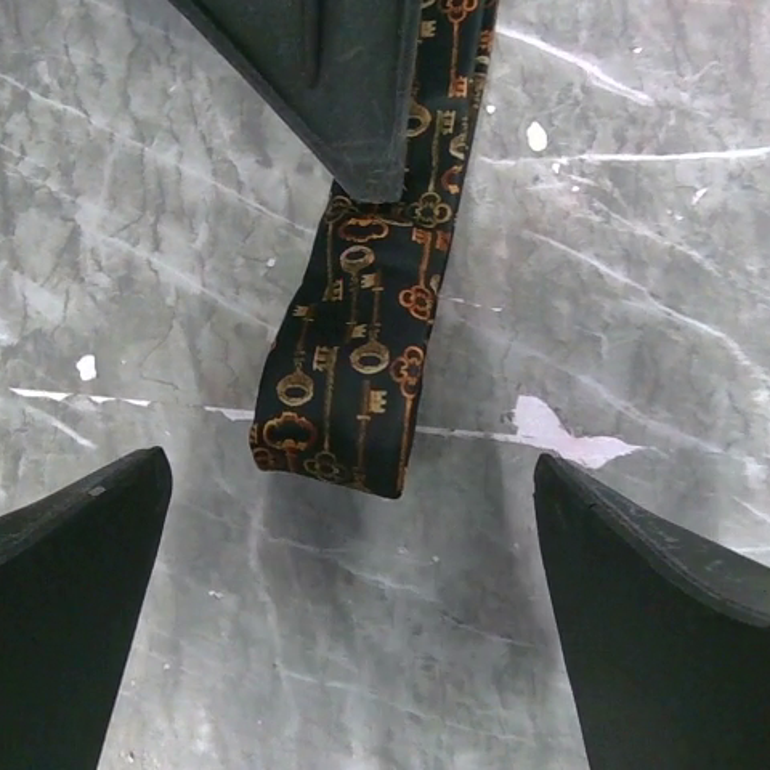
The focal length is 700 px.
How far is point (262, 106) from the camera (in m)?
0.203
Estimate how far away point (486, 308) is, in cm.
18.7
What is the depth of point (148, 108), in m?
0.206
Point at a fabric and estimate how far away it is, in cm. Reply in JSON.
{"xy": [334, 429], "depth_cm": 15.4}
